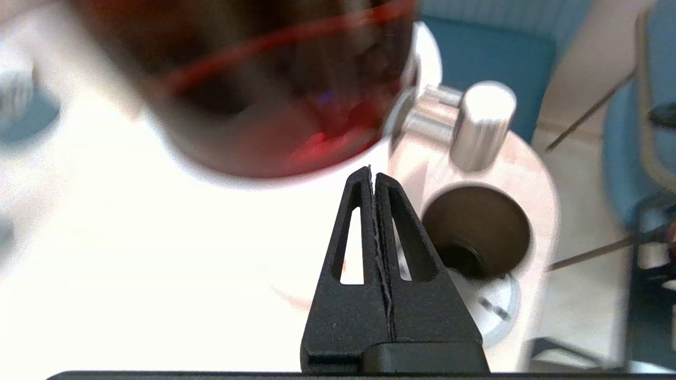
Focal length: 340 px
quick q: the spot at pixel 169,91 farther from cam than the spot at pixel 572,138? no
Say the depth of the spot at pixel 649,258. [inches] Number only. 16.4
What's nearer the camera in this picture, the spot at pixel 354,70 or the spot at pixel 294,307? spot at pixel 354,70
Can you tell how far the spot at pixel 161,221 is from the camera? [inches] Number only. 18.7
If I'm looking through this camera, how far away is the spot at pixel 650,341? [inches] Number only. 14.6
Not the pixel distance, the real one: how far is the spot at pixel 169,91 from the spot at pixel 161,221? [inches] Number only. 14.9
